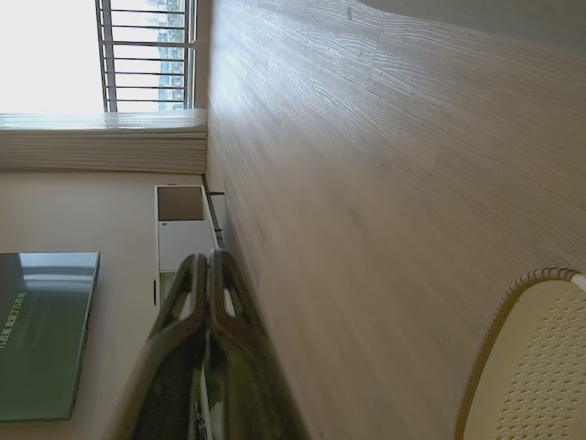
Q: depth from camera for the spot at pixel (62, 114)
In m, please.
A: 3.255 m
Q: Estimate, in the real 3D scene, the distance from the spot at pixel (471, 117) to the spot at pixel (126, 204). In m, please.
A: 2.744 m
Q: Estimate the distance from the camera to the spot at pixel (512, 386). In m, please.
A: 0.491 m
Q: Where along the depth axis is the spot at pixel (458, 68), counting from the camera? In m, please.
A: 0.715 m
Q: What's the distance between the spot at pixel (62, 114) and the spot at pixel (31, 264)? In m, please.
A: 1.653 m
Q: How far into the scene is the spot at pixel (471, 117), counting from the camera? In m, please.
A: 0.698 m
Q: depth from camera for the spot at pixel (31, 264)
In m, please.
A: 2.184 m
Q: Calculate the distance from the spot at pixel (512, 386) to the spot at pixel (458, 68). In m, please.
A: 0.470 m
